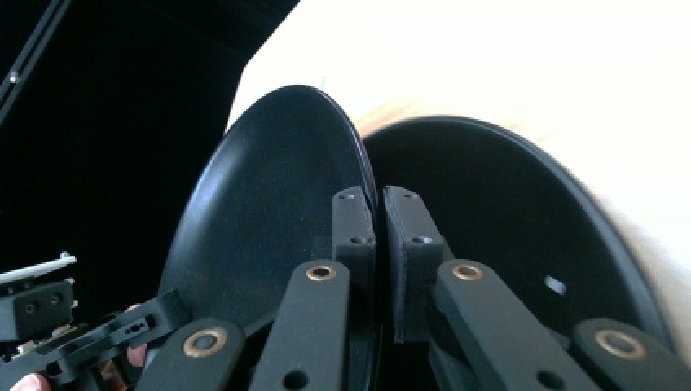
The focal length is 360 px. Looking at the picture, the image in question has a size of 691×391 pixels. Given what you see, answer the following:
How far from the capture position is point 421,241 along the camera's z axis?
75 millimetres

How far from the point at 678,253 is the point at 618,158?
0.039m

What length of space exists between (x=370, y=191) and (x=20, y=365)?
228 mm

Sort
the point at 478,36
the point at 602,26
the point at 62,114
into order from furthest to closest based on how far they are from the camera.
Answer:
the point at 62,114
the point at 478,36
the point at 602,26

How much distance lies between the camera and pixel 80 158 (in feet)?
2.847

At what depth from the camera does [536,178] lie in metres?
0.131

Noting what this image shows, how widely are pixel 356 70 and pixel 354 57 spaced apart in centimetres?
2.1

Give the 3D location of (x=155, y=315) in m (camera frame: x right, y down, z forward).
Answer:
(-0.115, 0.073, 0.215)

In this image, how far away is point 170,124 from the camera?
96.6 cm

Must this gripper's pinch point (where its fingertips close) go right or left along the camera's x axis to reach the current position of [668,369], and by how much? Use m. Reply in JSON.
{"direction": "right", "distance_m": 0.035}

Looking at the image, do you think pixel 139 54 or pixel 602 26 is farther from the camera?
pixel 139 54

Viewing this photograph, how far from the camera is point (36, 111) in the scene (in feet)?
2.652

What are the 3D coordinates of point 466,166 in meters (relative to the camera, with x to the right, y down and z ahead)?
(0.054, -0.012, 0.156)

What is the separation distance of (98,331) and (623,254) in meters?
0.264

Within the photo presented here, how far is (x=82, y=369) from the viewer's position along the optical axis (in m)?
0.203

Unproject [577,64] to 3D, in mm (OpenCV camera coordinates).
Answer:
(104, -59, 157)

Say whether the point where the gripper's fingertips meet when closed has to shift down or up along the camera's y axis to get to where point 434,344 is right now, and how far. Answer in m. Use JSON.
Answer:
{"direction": "down", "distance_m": 0.024}

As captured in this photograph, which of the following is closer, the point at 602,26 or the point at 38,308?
the point at 602,26

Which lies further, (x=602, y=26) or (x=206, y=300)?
(x=206, y=300)

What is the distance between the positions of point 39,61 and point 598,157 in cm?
106.7

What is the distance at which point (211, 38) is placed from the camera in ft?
3.263

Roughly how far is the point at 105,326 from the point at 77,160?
84.5 cm

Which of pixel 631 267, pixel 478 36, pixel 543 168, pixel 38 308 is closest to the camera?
pixel 631 267

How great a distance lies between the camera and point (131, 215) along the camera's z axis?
93.7 centimetres

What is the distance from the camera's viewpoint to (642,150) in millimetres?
127

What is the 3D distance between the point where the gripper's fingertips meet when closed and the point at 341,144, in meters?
0.044

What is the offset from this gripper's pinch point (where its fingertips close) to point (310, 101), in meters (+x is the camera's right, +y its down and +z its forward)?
(-0.025, -0.051, 0.058)
